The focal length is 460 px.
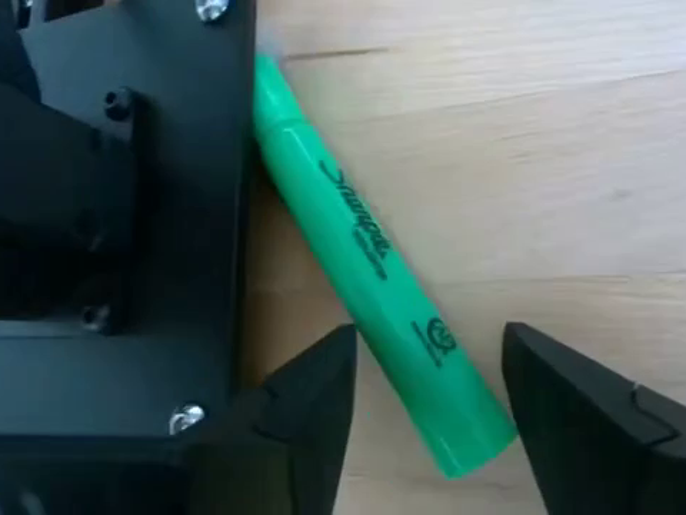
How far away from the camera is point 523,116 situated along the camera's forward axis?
0.112 m

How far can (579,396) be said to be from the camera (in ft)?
0.223

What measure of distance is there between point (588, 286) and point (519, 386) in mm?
28

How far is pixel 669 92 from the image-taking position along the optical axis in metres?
0.099

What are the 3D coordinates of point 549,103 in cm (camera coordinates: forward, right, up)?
(11.0, 5.1, 3.8)

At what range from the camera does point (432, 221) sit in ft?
0.379

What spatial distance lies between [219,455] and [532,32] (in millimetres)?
120

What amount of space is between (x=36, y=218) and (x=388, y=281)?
6.9cm

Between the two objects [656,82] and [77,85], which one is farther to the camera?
[77,85]

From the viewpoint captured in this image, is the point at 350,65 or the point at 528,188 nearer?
the point at 528,188

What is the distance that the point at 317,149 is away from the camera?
0.117 meters

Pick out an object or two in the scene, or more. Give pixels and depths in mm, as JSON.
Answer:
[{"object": "green highlighter", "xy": [378, 279], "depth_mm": 105}]

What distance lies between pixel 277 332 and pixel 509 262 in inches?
2.47

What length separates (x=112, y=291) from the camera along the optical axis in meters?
0.111

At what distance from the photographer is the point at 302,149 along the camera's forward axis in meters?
0.115

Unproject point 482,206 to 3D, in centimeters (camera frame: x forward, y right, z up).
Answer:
(11.2, 3.4, 1.2)

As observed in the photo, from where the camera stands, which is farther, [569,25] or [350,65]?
[350,65]

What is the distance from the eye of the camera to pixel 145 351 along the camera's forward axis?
0.363 ft
